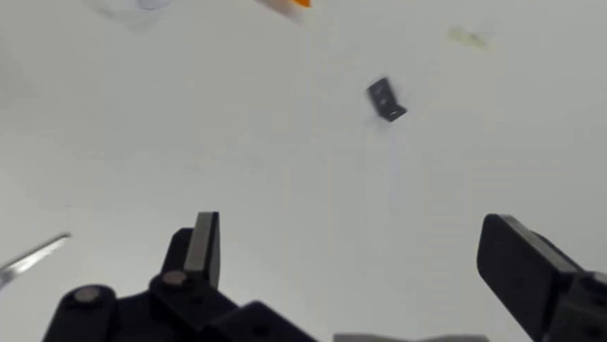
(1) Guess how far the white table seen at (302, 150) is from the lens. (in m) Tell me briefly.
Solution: The z-distance from the camera to the white table seen at (302, 150) is 0.368 meters.
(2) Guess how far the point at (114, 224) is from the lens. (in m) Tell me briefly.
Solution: The z-distance from the camera to the point at (114, 224) is 0.343 meters.
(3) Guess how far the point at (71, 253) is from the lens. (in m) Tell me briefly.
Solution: The z-distance from the camera to the point at (71, 253) is 0.341 meters.
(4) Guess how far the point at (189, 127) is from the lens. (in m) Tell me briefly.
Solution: The z-distance from the camera to the point at (189, 127) is 0.333 meters.
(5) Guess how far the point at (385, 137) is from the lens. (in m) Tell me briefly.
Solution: The z-distance from the camera to the point at (385, 137) is 0.386 meters.
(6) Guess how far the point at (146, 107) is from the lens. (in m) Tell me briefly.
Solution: The z-distance from the camera to the point at (146, 107) is 0.318 meters.
